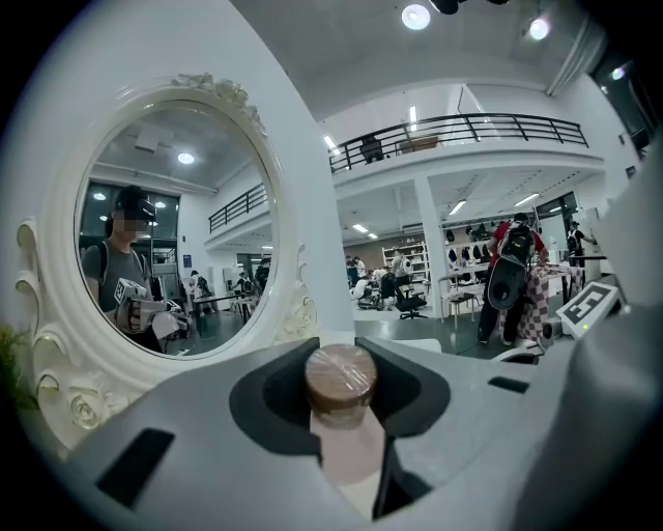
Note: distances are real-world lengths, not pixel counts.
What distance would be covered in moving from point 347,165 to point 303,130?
2519 millimetres

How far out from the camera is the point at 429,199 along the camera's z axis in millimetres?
2184

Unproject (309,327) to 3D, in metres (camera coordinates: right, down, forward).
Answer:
(-0.077, 0.201, 0.474)

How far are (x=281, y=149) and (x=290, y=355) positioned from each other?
607 millimetres

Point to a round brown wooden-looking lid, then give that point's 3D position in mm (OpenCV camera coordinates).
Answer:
[342,379], at (5, 62, 73)

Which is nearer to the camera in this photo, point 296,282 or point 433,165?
point 296,282

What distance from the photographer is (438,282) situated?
2.094 metres

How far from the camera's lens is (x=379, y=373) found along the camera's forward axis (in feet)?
0.253

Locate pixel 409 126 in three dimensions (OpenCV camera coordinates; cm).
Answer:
(141.8, -256.7, 217.8)

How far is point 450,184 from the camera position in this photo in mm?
2524

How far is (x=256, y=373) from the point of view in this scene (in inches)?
2.29

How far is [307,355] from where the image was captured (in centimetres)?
8.6

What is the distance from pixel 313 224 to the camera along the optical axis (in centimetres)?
63.1

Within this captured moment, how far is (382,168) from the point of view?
2.353 m

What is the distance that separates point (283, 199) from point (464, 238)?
3410 millimetres

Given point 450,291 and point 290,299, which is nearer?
point 290,299

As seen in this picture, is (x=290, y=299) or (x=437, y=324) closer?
(x=290, y=299)

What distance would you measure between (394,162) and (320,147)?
204.1 cm
